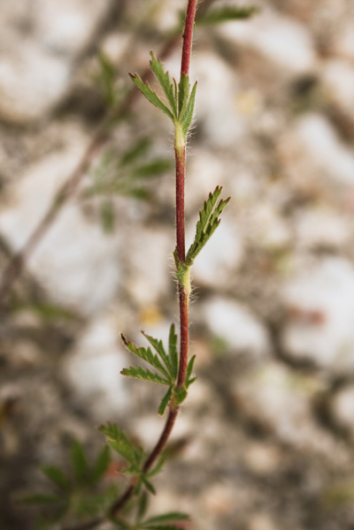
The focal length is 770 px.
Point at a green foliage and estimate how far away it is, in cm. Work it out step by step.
Pixel: (202, 232)
Edge pixels: (179, 281), (221, 188)
Size in pixels = √((221 - 179)² + (281 - 188)²) = 102 px
True size ≈ 2.2 cm
Distance = focal length · true size / size in pixels = 770 · 2.2 / 102 = 16.6 cm
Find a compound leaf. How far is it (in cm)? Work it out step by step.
Pixel: (164, 81)
Edge pixels: (150, 51), (176, 117)
Size in pixels = √((176 - 150)² + (117 - 51)²) = 71 px
True size ≈ 1.5 cm
Distance = focal length · true size / size in pixels = 770 · 1.5 / 71 = 16.3 cm
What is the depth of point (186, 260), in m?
0.165
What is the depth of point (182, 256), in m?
0.166
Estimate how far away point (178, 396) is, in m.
0.182
